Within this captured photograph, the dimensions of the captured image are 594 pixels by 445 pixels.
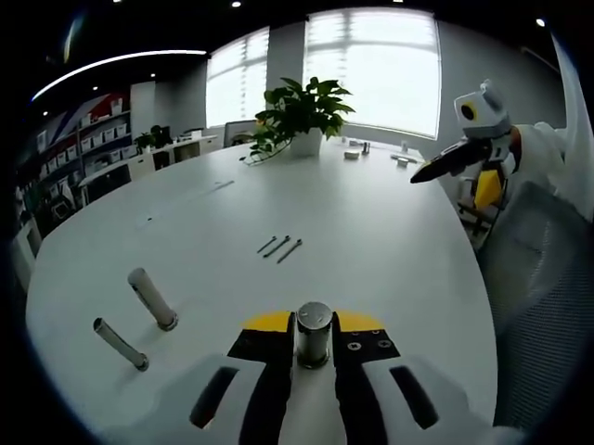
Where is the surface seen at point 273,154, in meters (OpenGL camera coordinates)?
(-0.155, 0.309, -0.790)

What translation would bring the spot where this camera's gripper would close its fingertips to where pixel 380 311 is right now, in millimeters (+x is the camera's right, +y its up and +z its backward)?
(68, -26, -59)

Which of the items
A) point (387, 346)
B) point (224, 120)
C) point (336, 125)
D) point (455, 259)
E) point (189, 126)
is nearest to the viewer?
point (387, 346)

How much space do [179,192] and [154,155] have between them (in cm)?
345.6

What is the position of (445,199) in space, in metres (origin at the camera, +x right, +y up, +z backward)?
(0.391, 0.077, -0.462)

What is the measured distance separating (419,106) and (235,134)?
212.8 cm

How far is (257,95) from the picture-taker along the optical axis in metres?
2.618

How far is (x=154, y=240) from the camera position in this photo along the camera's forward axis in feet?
0.838

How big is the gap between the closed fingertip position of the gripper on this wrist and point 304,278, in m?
0.098

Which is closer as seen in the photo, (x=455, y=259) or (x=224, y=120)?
(x=455, y=259)

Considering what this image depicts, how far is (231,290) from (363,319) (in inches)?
5.88

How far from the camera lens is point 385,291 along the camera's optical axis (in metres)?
0.196

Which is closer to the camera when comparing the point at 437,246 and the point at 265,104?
the point at 437,246

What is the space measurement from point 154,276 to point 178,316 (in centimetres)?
8.3

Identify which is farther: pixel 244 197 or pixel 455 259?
pixel 244 197

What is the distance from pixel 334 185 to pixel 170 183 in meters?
0.534

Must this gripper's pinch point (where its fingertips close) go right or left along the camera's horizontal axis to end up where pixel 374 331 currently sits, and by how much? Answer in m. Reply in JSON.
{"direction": "right", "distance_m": 0.028}

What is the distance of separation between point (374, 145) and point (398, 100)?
1035 mm

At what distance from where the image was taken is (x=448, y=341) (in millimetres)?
131

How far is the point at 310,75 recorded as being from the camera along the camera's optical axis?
2.074 meters

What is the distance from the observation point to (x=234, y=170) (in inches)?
24.18

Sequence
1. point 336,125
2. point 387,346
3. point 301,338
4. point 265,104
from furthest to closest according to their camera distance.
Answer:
point 265,104, point 336,125, point 301,338, point 387,346

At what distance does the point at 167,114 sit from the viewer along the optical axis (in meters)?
3.475

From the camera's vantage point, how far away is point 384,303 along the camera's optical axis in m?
0.182

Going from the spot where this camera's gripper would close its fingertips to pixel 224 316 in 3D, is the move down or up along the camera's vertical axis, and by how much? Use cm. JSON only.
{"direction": "down", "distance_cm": 2.8}

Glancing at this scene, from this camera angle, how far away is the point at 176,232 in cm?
28.0

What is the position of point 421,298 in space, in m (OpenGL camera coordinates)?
(0.125, -0.081, -0.183)
